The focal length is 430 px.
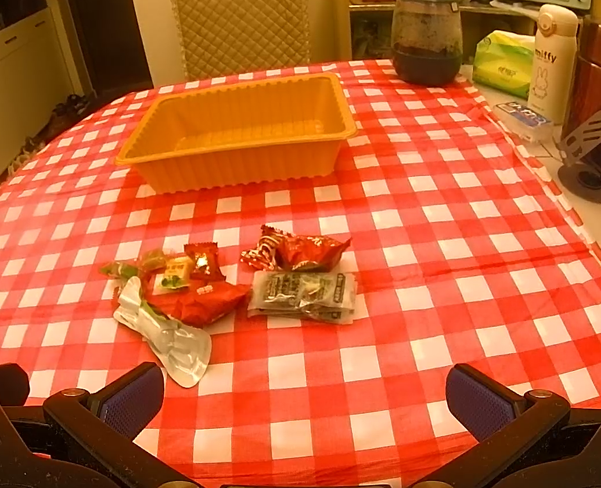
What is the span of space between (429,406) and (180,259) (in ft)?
0.868

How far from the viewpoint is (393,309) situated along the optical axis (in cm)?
34.7

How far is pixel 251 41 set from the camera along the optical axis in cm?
129.6

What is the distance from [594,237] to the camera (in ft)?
1.287

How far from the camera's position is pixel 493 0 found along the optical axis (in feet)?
3.707

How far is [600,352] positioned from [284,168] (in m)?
0.375

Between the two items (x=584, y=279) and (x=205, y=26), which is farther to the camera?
(x=205, y=26)

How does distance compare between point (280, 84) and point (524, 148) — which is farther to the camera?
point (280, 84)

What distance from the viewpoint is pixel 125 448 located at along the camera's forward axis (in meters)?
0.067

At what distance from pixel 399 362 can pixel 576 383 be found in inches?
5.69

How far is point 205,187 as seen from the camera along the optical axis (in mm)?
507

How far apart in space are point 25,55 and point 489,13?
277.1 cm

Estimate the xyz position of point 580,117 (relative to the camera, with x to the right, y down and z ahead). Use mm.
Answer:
(382, -178, 488)

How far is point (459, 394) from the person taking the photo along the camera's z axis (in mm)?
119

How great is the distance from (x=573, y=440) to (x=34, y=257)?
1.778 ft

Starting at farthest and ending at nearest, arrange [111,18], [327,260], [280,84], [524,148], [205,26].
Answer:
[111,18] > [205,26] > [280,84] > [524,148] > [327,260]

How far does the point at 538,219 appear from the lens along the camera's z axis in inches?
16.39

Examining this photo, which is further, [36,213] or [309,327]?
[36,213]

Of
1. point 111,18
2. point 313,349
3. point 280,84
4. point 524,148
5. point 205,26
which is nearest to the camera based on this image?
point 313,349

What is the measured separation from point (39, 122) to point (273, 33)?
7.011 feet

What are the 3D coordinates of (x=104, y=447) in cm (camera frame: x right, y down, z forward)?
(-3.6, 3.6, 6.7)

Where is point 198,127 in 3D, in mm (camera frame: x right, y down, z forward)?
(-153, -176, 623)

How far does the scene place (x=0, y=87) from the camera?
82.28 inches
